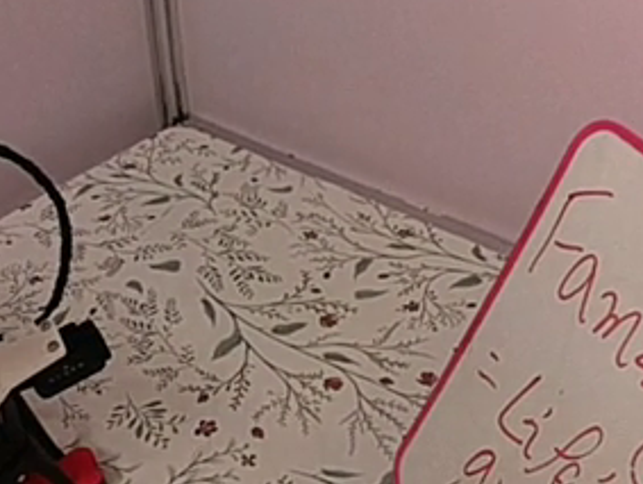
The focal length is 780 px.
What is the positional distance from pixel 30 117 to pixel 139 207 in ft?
0.631

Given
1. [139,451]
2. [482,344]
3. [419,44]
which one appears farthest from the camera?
[419,44]

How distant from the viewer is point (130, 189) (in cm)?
84.6

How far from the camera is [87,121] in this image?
0.933 meters

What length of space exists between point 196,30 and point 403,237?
15.20 inches

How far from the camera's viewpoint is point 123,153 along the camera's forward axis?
100.1 centimetres

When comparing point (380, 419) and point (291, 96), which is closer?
point (380, 419)

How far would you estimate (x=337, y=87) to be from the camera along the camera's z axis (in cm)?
81.6

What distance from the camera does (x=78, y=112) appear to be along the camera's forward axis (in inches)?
36.13

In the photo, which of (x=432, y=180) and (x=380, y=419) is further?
(x=432, y=180)

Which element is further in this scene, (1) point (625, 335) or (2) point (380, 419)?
(2) point (380, 419)

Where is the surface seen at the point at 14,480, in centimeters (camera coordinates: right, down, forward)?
(-19.3, 15.0, 44.5)

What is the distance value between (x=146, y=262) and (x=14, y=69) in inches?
11.58

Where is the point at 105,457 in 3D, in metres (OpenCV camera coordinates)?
(-0.160, 0.159, 0.543)

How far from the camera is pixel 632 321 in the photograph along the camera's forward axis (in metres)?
0.350

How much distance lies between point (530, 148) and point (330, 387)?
287mm

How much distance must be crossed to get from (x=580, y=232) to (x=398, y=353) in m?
0.264

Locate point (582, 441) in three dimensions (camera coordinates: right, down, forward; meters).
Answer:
(0.130, 0.101, 0.364)

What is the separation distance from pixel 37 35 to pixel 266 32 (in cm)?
26.7

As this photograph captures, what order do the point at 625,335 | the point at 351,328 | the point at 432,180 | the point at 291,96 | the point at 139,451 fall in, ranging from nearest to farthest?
the point at 625,335 → the point at 139,451 → the point at 351,328 → the point at 432,180 → the point at 291,96

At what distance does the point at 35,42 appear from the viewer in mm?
829

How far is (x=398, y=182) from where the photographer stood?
32.28 inches

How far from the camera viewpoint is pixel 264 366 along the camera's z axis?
61.8 cm
